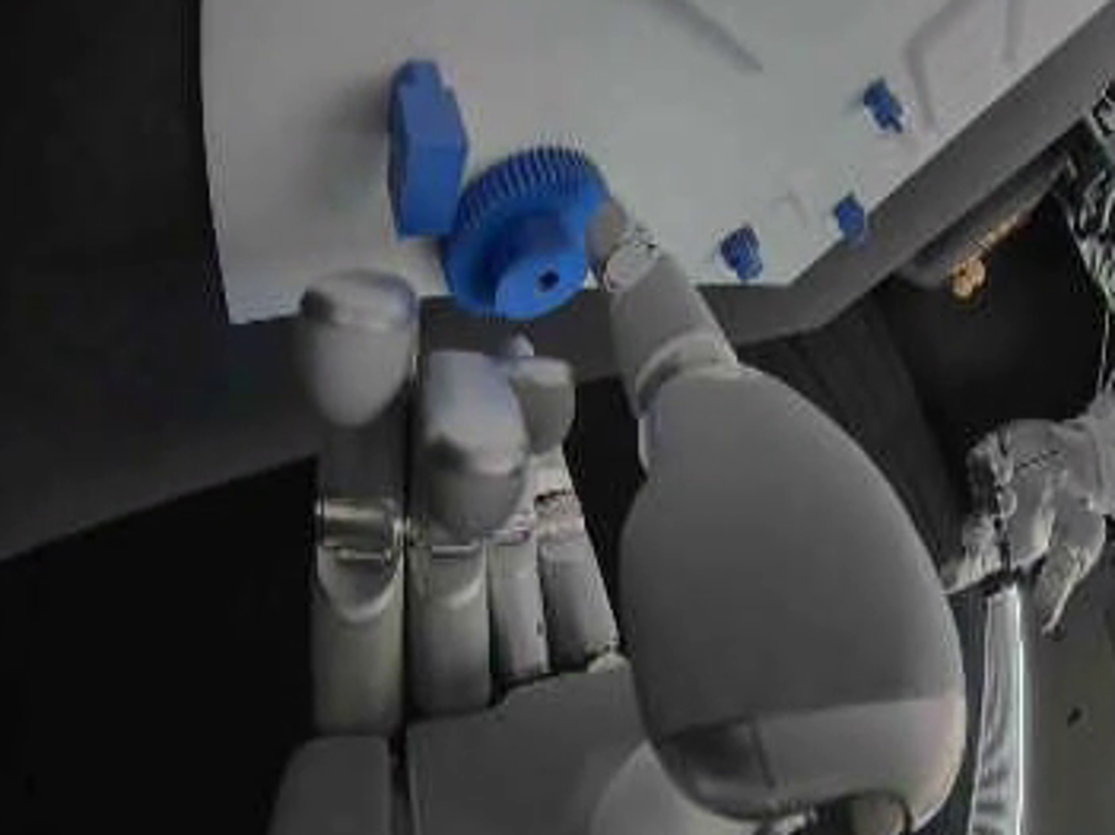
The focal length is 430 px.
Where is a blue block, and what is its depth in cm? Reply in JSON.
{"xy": [427, 147], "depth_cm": 6.6}
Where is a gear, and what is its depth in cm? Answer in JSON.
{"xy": [528, 230], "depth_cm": 11.9}
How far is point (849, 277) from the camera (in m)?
0.49
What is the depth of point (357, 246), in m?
0.11
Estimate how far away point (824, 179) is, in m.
0.21
